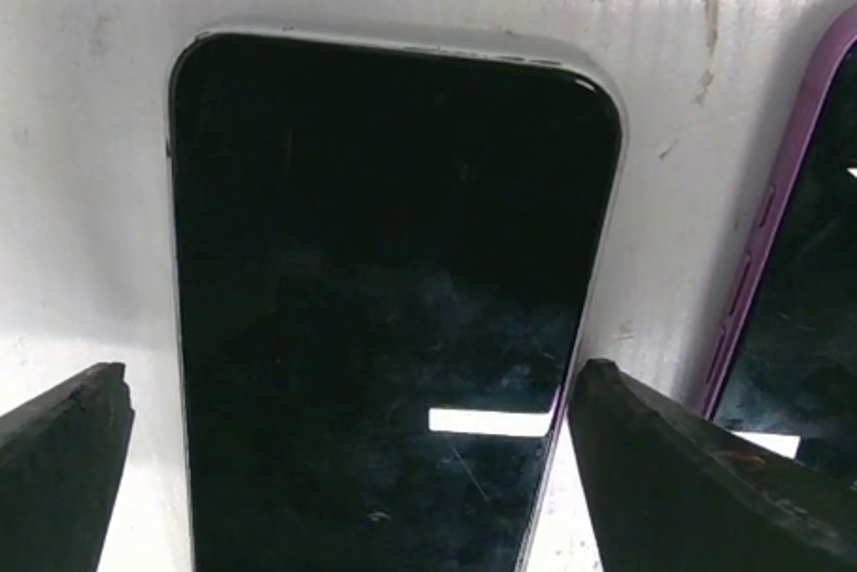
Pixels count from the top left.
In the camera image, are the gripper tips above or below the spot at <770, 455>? The gripper tips appear above the spot at <770, 455> in the camera image.
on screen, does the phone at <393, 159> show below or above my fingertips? The phone at <393, 159> appears above the fingertips in the picture.
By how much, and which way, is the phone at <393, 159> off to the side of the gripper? Around 0.006 metres to the right.
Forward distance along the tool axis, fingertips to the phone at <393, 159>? Around 0.017 metres forward.
